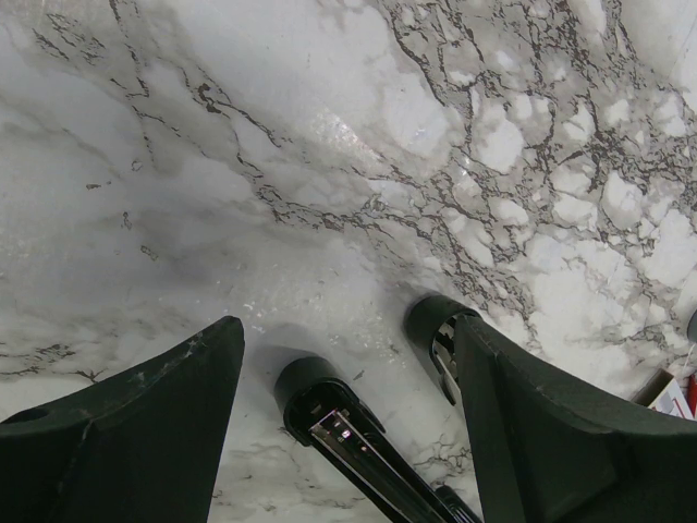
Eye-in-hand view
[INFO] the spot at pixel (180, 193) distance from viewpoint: 15.6cm
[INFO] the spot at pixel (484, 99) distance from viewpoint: 18.7cm
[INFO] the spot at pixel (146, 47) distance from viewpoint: 13.9cm
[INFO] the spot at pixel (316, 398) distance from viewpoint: 17.3cm
